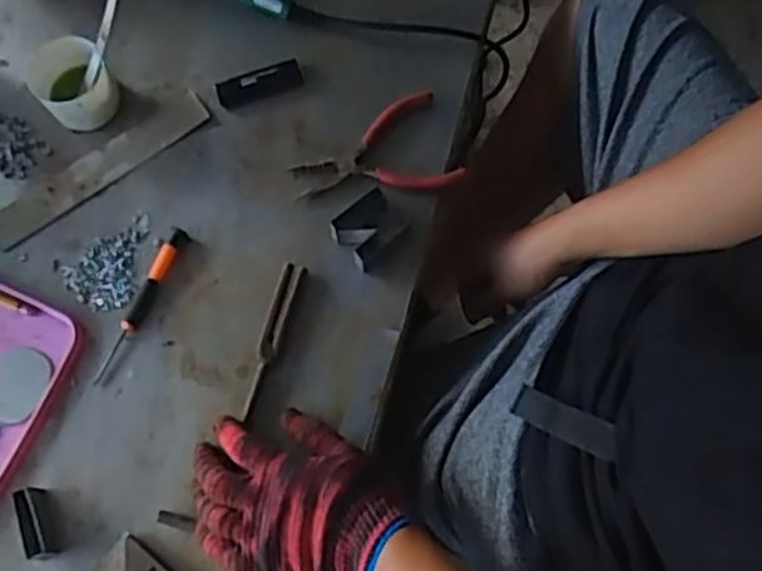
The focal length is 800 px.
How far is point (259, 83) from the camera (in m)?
0.733
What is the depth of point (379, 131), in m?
0.702
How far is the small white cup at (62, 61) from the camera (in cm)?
71.1
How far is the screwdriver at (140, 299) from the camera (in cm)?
66.8
